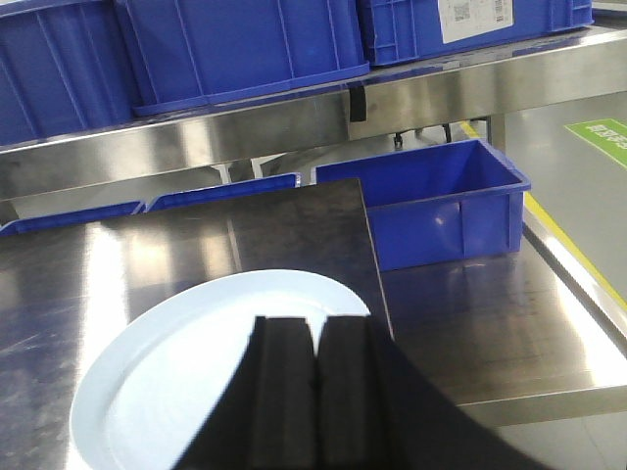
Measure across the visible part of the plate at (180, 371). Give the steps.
True size ≈ 18.4 cm
Opposite edges: (79, 451), (309, 272)
Size in pixels = √((309 - 79)² + (451 - 272)²) = 291 px
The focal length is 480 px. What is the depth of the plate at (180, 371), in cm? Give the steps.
Distance from the camera = focal length · true size / size in pixels = 480 · 18.4 / 291 = 30.4 cm
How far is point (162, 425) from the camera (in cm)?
28.5
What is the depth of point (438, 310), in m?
1.030
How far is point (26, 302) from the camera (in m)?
0.457
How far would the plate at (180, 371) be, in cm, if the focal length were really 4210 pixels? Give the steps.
Distance from the camera = focal length · true size / size in pixels = 4210 · 18.4 / 291 = 266.2 cm
